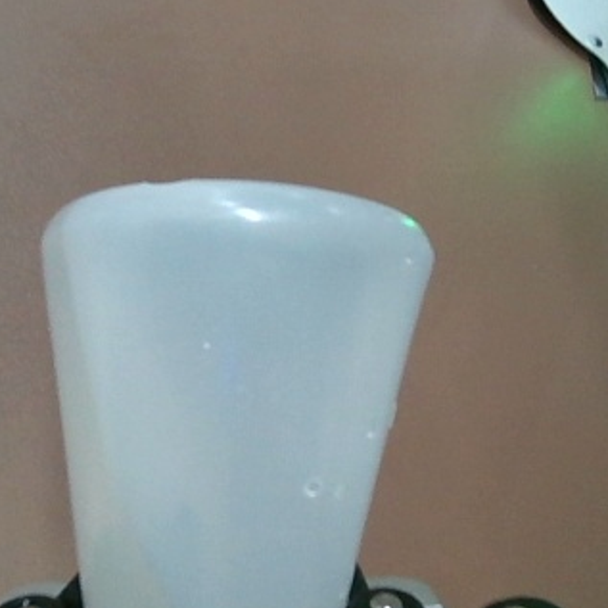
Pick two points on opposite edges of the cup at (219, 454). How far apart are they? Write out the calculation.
Real span ≈ 5.2 cm
Edges: (68, 454), (380, 454)
Apparent span = 380 - 68 = 312 px
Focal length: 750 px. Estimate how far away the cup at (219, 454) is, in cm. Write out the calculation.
Depth = focal length × real span / apparent span = 750 × 5.2 / 312 = 12.5 cm
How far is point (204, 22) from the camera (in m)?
0.42
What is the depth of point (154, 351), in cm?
11.5
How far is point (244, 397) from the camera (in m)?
0.11
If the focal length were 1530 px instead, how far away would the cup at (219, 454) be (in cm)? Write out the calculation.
Depth = focal length × real span / apparent span = 1530 × 5.2 / 312 = 25.5 cm
